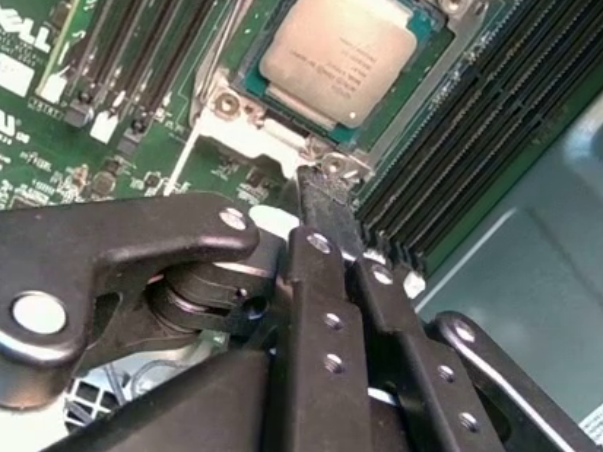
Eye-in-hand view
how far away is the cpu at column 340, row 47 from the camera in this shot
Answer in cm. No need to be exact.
20 centimeters.
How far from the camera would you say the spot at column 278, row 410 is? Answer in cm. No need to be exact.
7 centimeters.
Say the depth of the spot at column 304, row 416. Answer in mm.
70 millimeters.
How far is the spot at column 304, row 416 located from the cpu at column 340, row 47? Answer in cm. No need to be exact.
15 centimeters.
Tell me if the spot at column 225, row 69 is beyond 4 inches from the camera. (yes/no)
Yes.
